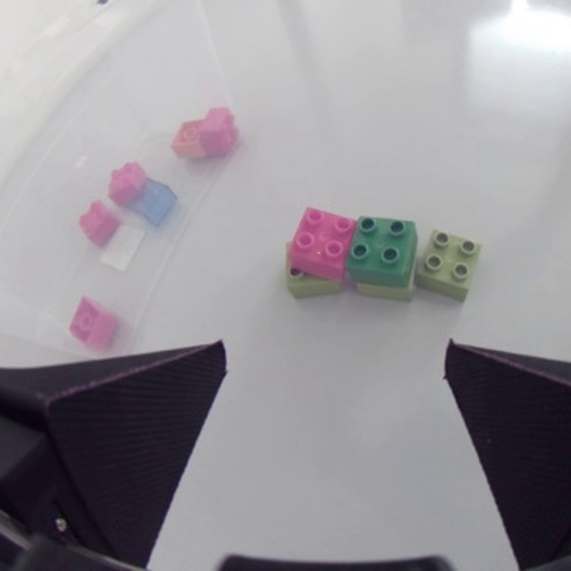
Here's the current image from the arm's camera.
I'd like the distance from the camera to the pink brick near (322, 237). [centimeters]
Around 19.5 centimeters
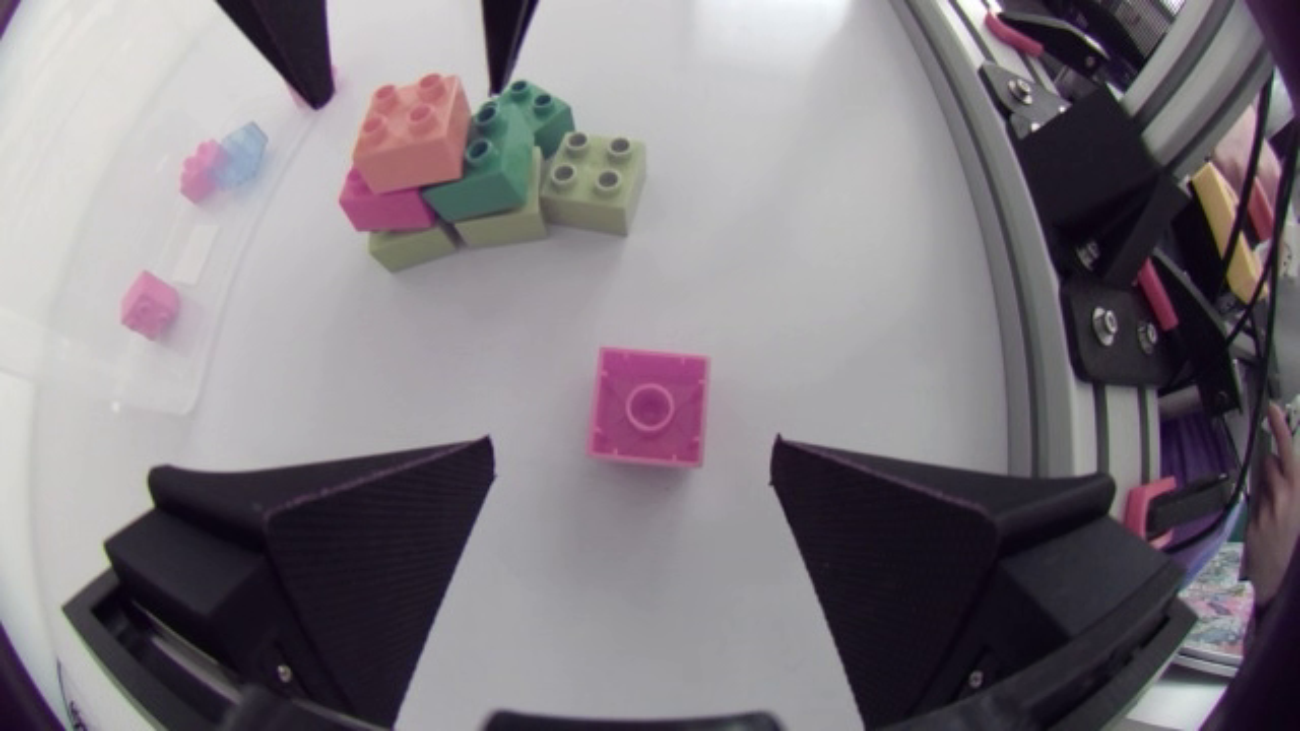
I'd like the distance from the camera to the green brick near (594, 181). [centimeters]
Around 15.1 centimeters
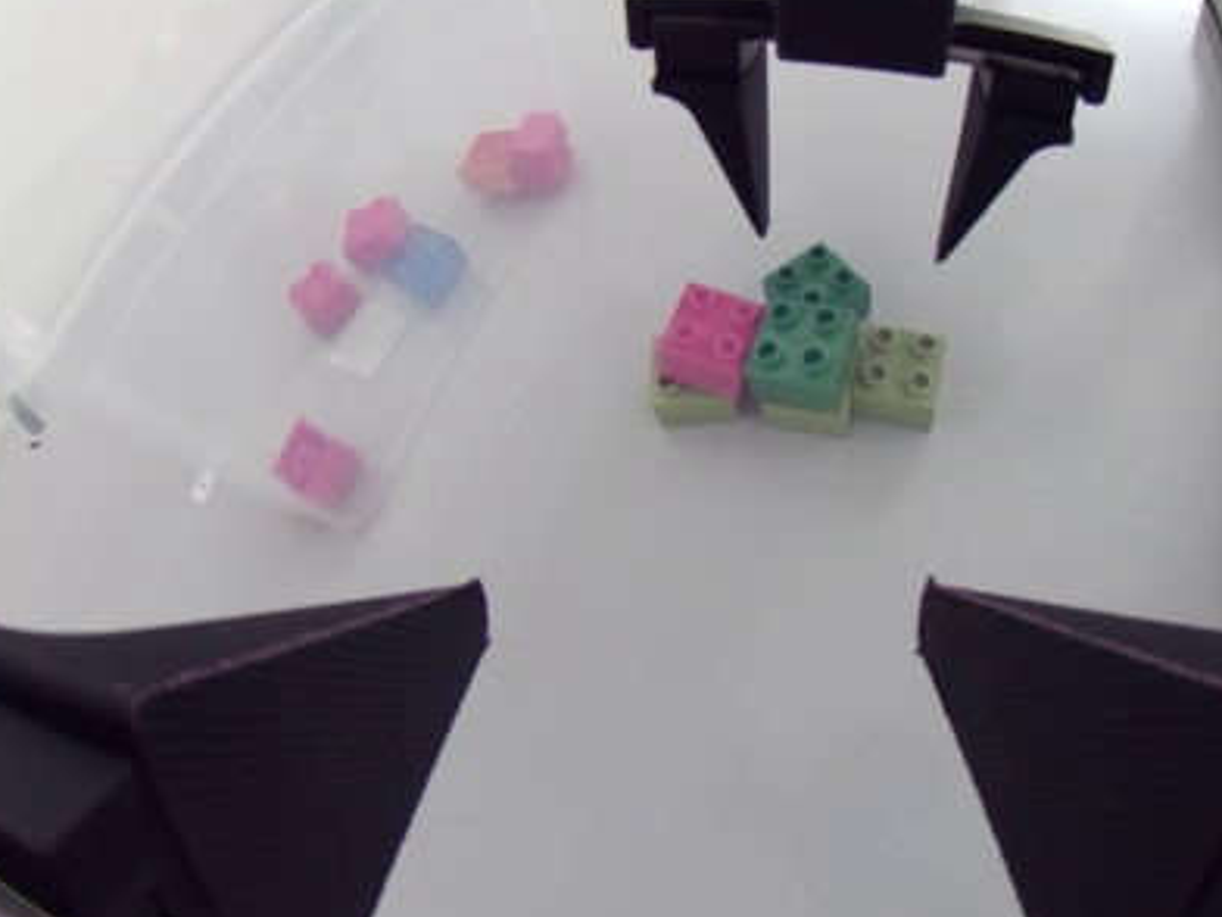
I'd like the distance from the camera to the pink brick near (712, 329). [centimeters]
Around 24.7 centimeters
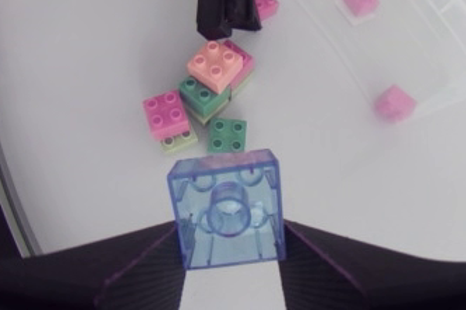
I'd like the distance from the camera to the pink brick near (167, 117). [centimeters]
Around 25.1 centimeters
